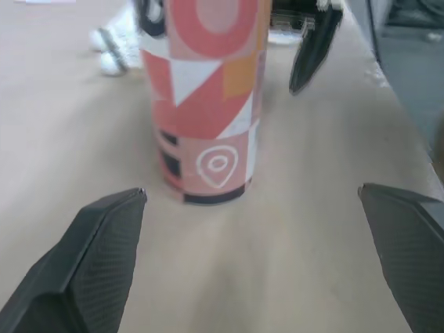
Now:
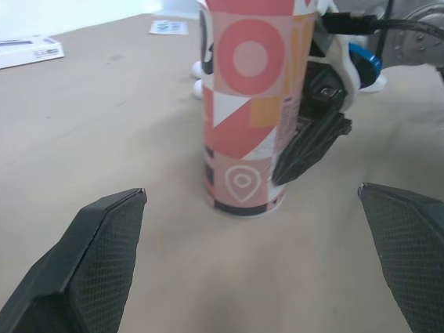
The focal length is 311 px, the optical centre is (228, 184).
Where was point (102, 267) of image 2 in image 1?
on the gripper
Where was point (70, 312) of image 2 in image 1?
on the gripper
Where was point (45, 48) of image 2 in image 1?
out of view
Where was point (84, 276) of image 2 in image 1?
on the gripper
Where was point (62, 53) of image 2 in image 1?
out of view
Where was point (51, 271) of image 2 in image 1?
on the gripper
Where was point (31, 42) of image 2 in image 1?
out of view
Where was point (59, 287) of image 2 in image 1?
on the gripper
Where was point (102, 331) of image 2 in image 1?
on the gripper
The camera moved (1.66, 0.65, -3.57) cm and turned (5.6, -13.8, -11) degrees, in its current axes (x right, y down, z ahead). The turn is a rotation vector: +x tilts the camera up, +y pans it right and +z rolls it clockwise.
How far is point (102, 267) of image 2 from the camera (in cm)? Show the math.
In image 1: it moves with the camera, so can't triangulate
Depth by eye ≈ 6.8 cm
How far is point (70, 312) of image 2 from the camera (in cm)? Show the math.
In image 1: it moves with the camera, so can't triangulate
Depth by eye ≈ 5.8 cm
